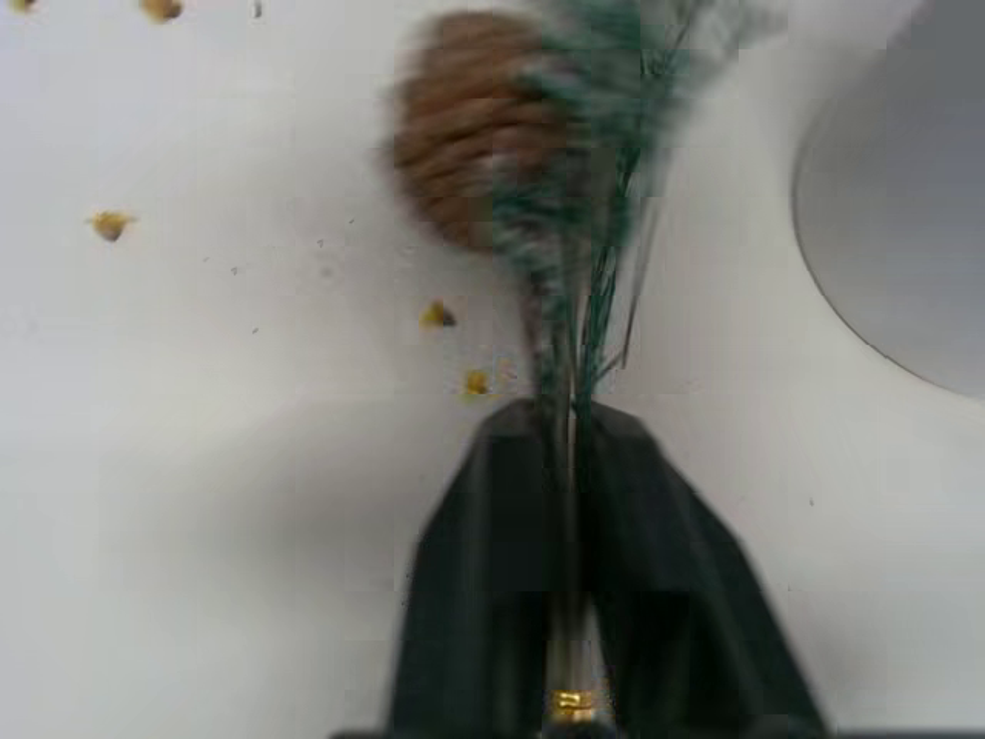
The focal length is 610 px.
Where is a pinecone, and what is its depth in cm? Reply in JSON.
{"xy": [467, 111], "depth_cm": 9.7}
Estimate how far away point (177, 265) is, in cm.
12.4
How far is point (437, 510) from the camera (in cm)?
7.3
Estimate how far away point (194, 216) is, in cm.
12.7
